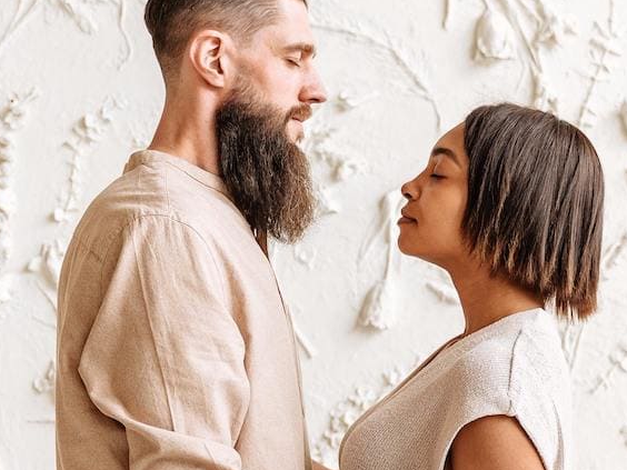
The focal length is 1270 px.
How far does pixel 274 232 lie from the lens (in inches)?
64.3

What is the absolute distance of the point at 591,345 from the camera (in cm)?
244

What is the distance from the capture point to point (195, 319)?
1.39 metres

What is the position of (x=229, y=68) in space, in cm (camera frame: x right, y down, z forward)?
(-10, -21, 157)

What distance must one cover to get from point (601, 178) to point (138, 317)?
577mm

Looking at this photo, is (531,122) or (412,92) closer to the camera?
(531,122)

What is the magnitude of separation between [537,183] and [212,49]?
43 centimetres

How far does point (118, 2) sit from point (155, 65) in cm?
14

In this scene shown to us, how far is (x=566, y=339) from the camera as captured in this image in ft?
7.97

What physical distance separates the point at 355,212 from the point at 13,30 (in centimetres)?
75

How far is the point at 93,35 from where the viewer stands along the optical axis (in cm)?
246

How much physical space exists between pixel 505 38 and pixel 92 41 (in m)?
0.80

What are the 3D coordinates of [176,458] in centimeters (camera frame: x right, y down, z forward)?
(-14, 23, 134)

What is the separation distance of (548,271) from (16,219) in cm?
128

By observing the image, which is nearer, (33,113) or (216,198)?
(216,198)

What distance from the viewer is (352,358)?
2.43 m

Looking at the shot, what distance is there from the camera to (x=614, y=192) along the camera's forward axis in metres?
2.45

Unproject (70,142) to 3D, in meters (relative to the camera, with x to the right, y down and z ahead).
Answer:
(-0.47, -0.18, 2.46)

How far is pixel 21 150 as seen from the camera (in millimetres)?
2464

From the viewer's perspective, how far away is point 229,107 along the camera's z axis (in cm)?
157

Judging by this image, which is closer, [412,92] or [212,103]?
[212,103]
